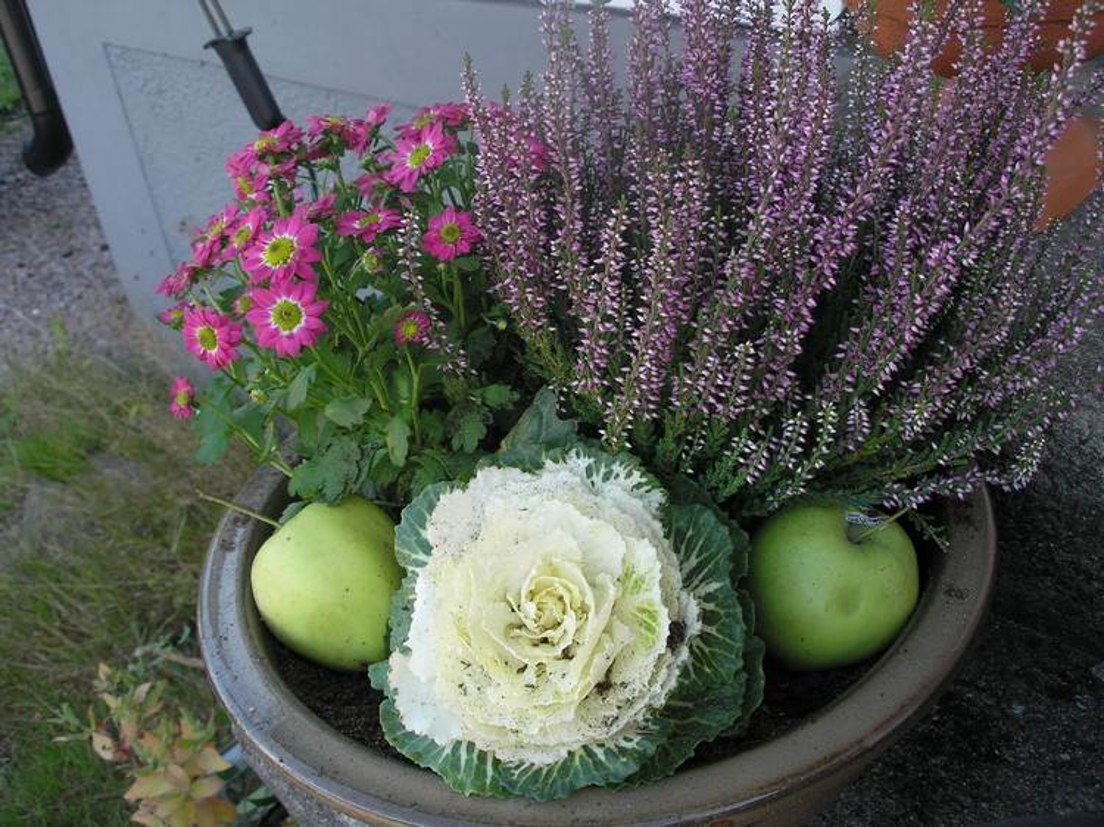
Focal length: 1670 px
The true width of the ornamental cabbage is 17 centimetres.
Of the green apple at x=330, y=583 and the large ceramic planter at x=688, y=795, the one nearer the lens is the large ceramic planter.
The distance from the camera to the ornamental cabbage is 70 centimetres.
